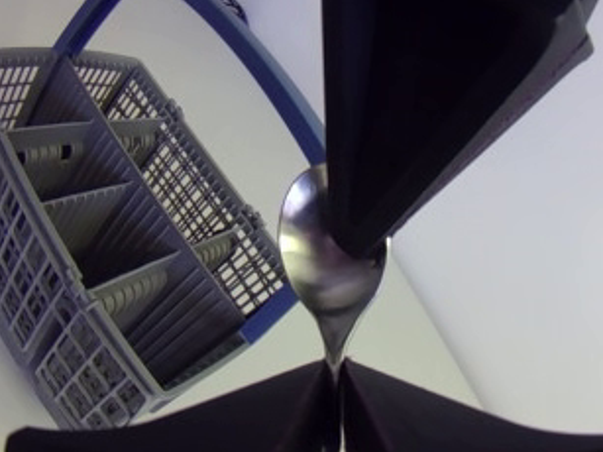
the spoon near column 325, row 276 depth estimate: 10.7 cm.
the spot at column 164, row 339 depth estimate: 25.6 cm.
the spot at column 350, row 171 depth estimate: 9.1 cm.
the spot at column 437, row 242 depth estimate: 75.6 cm.
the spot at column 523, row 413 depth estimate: 64.6 cm.
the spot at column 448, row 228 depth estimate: 74.7 cm.
